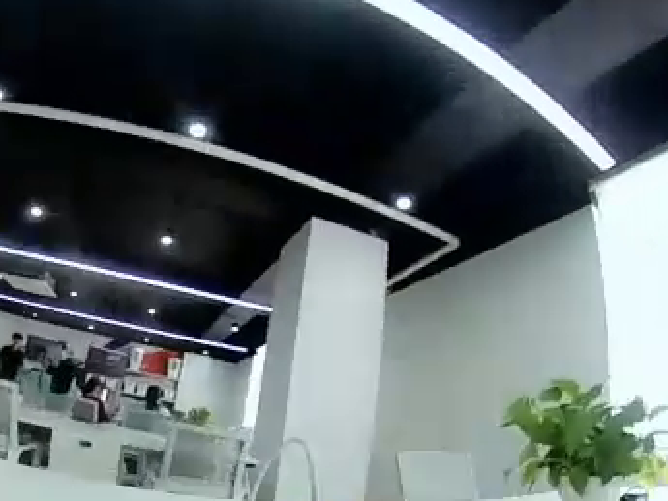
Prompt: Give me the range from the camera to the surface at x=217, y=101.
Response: 2.446 m.

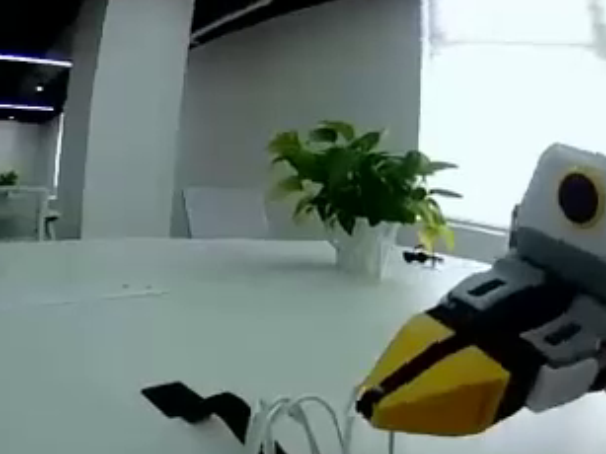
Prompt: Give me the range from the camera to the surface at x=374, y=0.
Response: 2.690 m.

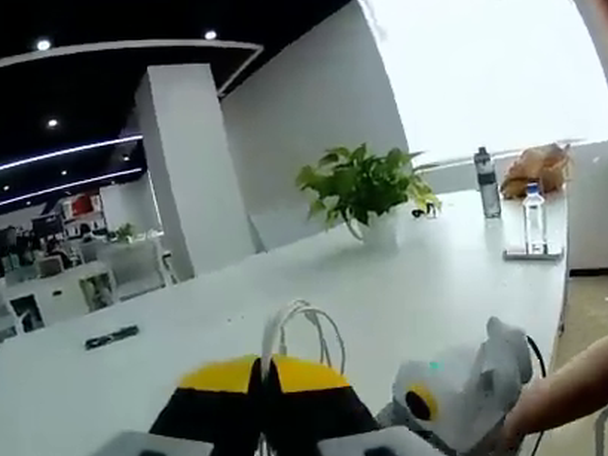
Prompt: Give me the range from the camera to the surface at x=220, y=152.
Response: 2.968 m.

